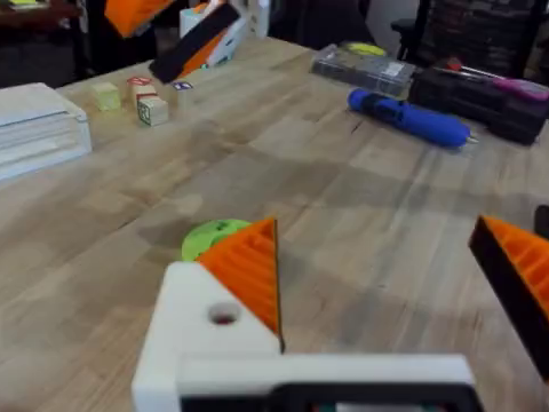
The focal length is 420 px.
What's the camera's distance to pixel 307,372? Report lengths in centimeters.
10.6cm
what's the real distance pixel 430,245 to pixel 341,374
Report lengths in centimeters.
38.4cm
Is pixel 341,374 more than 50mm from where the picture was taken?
yes
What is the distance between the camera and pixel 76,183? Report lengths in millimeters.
466mm
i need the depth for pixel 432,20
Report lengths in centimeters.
168.5cm
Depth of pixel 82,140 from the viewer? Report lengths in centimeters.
50.3cm
